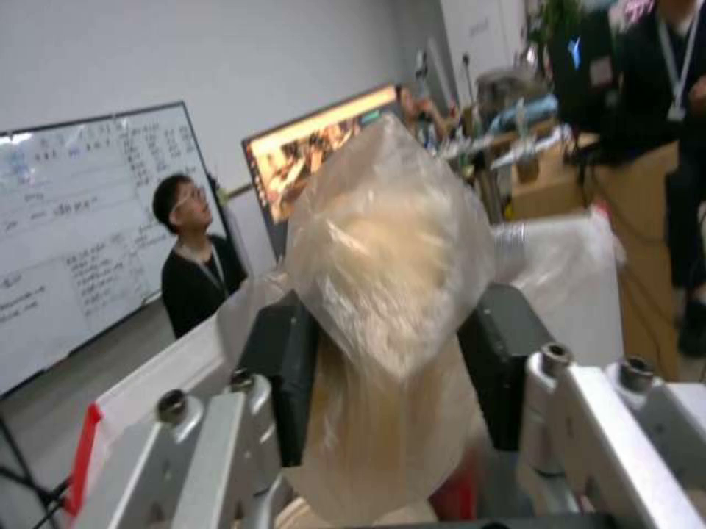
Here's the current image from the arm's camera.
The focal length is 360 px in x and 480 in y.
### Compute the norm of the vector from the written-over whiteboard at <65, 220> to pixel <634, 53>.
274 cm.

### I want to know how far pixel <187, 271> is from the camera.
172 cm.

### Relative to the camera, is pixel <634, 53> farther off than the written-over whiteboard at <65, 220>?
No.

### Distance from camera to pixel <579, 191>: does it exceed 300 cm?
No.

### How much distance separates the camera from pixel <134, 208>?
234 cm.

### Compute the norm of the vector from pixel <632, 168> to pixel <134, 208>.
266 cm.

